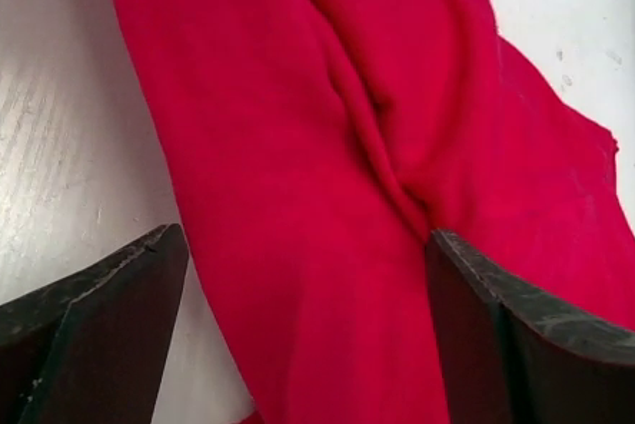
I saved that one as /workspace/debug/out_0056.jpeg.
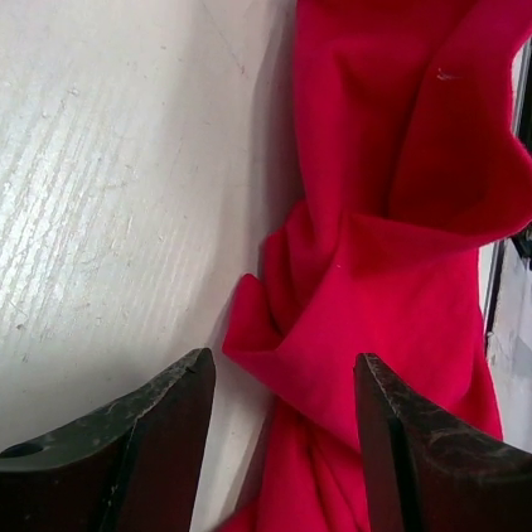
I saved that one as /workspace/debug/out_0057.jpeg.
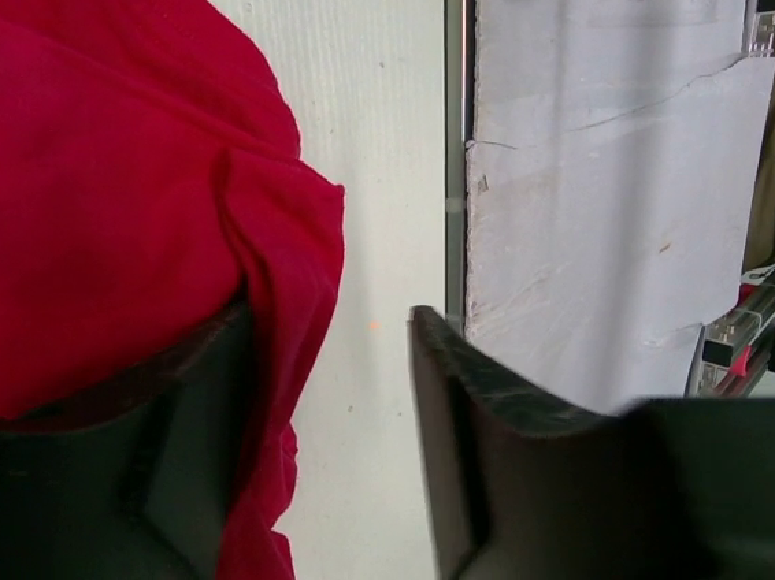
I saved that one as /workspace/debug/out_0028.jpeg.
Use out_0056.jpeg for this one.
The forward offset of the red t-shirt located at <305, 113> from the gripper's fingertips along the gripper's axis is 5.9 cm.
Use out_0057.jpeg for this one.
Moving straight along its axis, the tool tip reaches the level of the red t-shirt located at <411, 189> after 8.3 cm.
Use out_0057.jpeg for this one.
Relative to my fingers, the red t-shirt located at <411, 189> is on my right.
